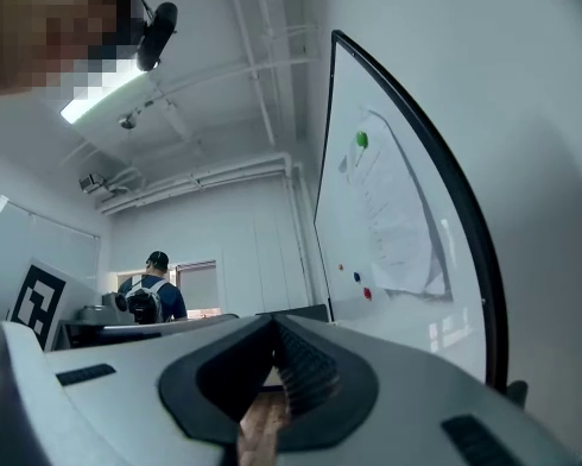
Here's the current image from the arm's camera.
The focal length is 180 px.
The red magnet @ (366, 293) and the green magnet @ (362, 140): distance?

0.37 meters

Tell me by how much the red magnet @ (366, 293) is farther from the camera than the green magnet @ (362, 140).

0.16 meters

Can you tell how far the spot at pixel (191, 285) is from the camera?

2.30 meters

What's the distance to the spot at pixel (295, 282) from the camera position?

2.20 meters

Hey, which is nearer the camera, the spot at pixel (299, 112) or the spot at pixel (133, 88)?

the spot at pixel (133, 88)

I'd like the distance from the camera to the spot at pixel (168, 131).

2.00 meters

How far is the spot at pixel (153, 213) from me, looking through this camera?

2.47 meters

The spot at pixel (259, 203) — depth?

2.43 meters

